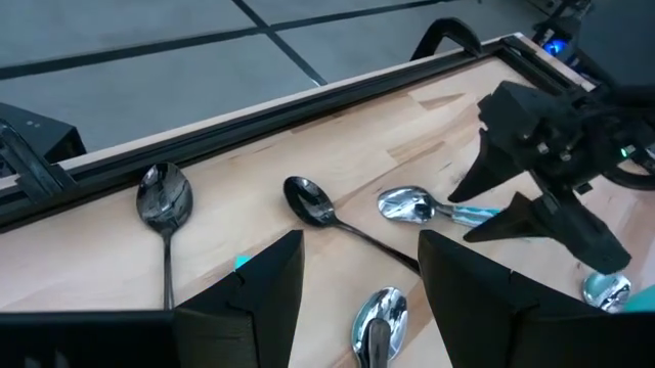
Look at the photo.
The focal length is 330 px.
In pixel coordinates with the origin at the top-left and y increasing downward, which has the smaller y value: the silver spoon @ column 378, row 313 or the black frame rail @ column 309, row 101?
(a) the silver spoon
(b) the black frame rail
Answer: (b) the black frame rail
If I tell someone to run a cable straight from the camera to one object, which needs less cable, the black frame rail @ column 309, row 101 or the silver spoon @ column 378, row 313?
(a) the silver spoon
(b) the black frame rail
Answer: (a) the silver spoon
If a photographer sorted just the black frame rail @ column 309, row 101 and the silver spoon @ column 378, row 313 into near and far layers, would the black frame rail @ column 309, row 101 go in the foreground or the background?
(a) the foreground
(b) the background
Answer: (b) the background
